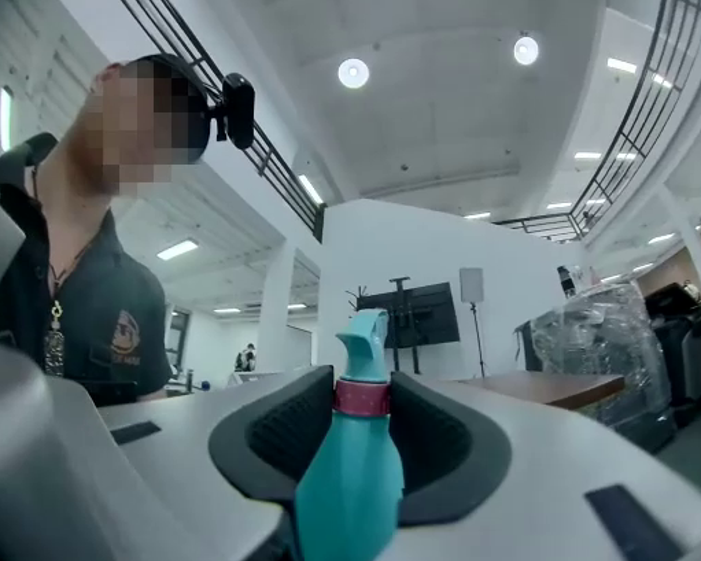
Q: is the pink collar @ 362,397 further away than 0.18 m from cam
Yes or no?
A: no
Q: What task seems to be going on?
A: Gripping a bottle
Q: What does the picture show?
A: A gripper with dark jaws holds a teal bottle with a pink band in a large white room, while a person in a dark shirt and cap stands at the left and a screen on a stand is in the background.
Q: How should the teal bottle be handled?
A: Hold it gently by the neck, keeping it upright
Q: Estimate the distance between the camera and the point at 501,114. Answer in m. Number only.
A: 2.71
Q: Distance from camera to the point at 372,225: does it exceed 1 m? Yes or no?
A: yes
